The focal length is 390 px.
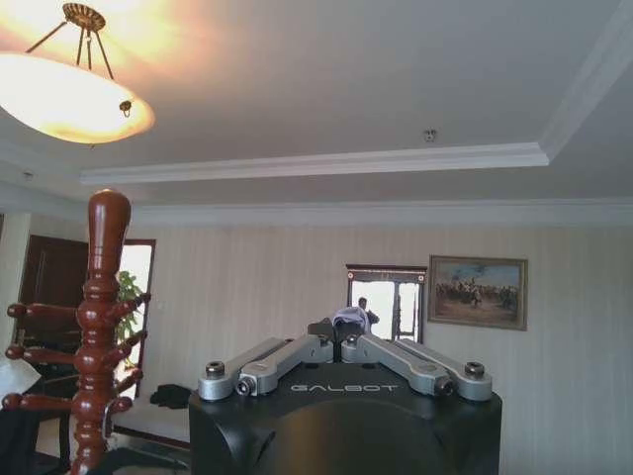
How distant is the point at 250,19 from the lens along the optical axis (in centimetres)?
149.1

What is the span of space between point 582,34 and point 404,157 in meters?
1.374

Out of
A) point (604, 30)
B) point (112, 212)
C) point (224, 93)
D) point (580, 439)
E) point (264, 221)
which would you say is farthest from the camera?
point (264, 221)

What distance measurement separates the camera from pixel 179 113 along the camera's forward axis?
92.22 inches

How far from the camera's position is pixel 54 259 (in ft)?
14.453

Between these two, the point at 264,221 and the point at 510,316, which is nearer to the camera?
the point at 510,316

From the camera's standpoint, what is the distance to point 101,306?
81.2cm

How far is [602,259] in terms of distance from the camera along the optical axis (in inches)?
124.06

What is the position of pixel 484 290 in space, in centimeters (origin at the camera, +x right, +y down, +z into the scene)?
(151.6, 44.0, 339.4)

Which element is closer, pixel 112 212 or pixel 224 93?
pixel 112 212

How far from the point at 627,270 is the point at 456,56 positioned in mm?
2604

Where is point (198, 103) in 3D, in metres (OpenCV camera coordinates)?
(-0.650, -0.786, 2.211)

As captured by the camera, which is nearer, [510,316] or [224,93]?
[224,93]

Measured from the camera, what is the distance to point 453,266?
3505 millimetres

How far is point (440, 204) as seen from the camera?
3.634 meters

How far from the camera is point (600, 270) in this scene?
314.2 cm

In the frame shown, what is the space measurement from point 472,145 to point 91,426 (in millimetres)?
2568

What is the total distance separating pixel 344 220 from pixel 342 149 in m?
1.206

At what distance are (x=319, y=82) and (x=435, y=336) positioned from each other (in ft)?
8.250

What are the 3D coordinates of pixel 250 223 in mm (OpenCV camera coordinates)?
(-669, -190, 4249)

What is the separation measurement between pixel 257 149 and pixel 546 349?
2.854 meters

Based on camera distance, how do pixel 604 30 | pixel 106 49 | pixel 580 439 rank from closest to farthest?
pixel 604 30, pixel 106 49, pixel 580 439

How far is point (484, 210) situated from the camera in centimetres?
350.3
